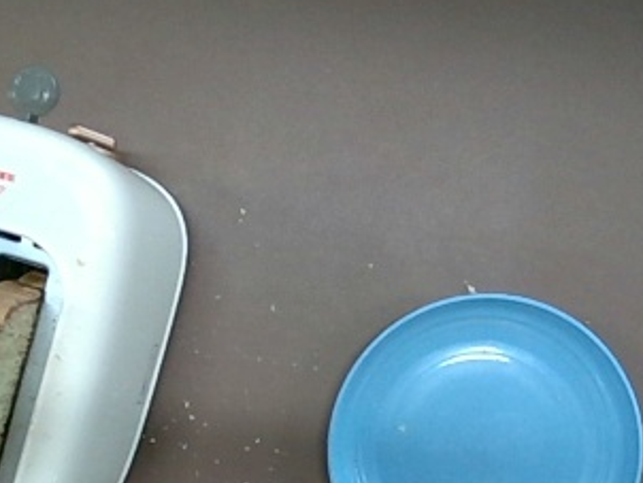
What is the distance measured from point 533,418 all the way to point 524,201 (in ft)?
0.46

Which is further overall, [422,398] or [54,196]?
[422,398]

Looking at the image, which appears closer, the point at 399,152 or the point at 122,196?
the point at 122,196

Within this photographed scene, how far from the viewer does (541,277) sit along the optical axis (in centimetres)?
53.5

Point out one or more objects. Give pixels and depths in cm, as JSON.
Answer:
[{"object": "toaster", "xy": [96, 326], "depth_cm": 37.6}]

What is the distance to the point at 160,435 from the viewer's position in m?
0.53

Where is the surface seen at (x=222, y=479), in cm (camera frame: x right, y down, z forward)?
(-6.5, 15.5, 52.4)

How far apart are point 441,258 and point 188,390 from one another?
0.605ft

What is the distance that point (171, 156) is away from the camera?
53.9 cm

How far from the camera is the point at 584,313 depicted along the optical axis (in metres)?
0.53

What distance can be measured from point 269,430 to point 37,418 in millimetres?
191

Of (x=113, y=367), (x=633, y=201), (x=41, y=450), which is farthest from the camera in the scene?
(x=633, y=201)

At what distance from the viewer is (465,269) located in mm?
535

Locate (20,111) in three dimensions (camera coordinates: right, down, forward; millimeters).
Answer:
(-141, -60, 398)

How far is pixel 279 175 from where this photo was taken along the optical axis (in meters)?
0.54

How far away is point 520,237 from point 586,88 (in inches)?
4.08

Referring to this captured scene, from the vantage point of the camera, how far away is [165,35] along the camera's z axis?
54.5cm

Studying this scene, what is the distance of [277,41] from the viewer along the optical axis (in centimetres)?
54.5
